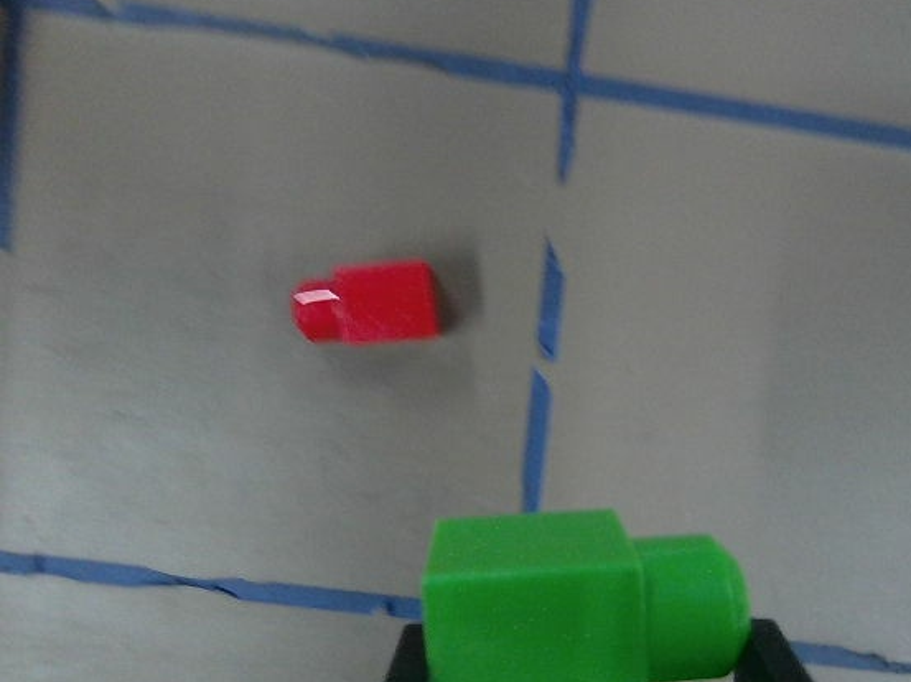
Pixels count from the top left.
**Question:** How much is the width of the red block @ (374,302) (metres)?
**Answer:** About 0.031 m.

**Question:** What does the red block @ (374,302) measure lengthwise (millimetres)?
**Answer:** About 58 mm.

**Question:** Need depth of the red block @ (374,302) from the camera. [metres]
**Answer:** About 0.306 m.

